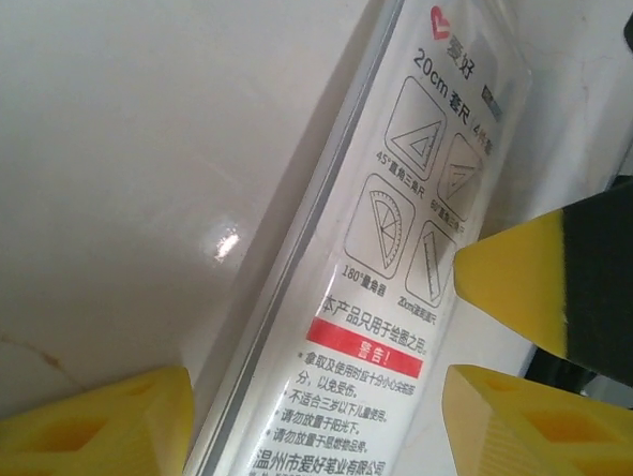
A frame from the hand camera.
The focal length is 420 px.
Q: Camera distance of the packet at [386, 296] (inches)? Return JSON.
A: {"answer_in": 5.1}
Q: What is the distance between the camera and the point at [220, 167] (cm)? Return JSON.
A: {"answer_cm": 9.2}
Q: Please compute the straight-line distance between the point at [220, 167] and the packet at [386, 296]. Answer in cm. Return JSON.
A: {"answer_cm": 6.5}
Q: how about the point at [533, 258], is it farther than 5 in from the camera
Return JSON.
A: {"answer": false}
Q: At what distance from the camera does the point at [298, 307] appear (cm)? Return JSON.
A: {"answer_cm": 11.1}
